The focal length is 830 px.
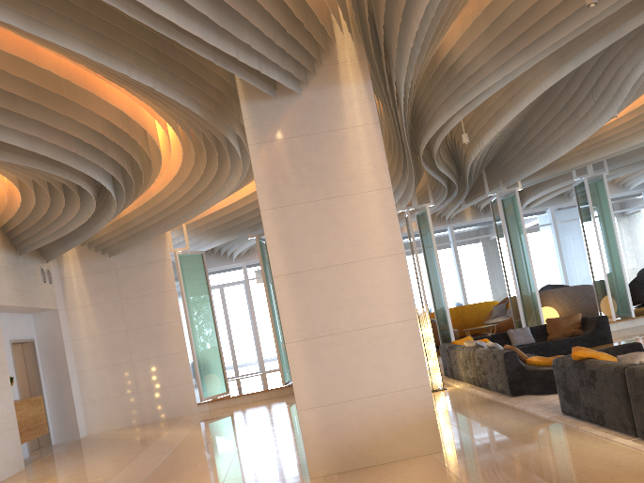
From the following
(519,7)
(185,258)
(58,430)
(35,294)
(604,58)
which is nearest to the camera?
(519,7)

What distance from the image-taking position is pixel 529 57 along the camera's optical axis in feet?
26.4

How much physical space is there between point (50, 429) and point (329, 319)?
1064 cm

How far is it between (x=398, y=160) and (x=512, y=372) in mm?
5662

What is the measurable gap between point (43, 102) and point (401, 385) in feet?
13.5

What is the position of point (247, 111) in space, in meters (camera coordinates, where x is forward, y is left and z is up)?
(7.84, 0.69, 1.21)

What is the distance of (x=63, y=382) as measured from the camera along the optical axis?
54.4ft

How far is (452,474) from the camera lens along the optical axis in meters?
6.55

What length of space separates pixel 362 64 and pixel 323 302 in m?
2.27

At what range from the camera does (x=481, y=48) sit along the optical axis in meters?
8.35

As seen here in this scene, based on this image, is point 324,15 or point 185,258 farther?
point 185,258

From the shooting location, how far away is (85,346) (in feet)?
56.6

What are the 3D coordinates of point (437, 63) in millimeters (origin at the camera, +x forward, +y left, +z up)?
(9224, -1276, 1959)

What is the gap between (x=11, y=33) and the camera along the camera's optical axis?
22.2 ft

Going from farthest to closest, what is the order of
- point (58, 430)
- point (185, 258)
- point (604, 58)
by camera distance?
point (185, 258) > point (58, 430) > point (604, 58)

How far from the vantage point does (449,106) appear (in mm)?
9815

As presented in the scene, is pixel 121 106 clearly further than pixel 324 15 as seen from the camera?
Yes

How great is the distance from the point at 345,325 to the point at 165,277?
10.4 meters

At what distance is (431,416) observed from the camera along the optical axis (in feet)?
25.0

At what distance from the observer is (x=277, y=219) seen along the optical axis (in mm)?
7749

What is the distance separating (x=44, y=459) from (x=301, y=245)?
826 cm

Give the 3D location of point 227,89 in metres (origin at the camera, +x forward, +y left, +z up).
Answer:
(8.40, 0.93, 1.51)

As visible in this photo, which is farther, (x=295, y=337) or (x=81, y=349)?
(x=81, y=349)
